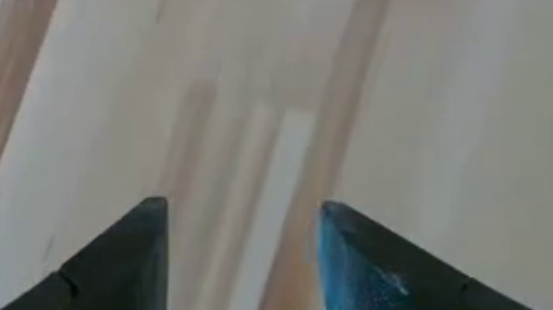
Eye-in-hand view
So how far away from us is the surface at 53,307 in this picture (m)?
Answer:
0.065 meters
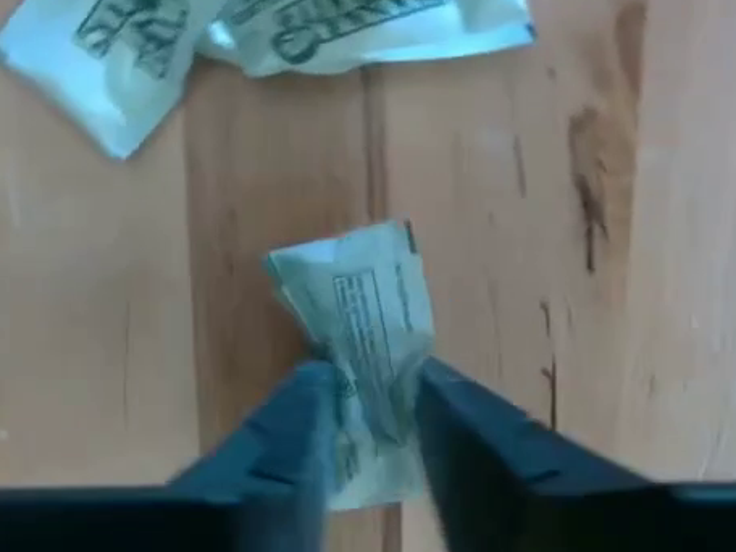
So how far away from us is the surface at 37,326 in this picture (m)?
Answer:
0.101 meters
